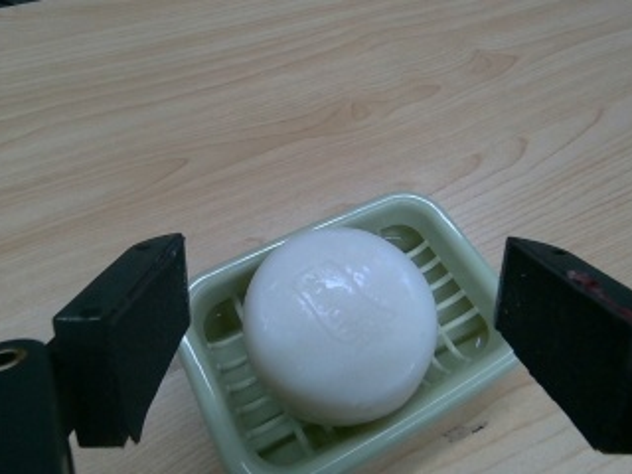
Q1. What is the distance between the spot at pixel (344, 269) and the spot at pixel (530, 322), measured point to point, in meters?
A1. 0.068 m.

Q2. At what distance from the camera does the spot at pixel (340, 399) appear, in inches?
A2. 5.1 in.

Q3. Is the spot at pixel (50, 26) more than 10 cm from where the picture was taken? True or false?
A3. True.

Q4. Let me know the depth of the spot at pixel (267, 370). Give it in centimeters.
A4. 13.3 cm.

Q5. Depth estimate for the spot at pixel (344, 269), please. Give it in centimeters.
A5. 14.5 cm.

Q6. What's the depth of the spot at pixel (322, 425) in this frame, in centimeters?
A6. 14.9 cm.

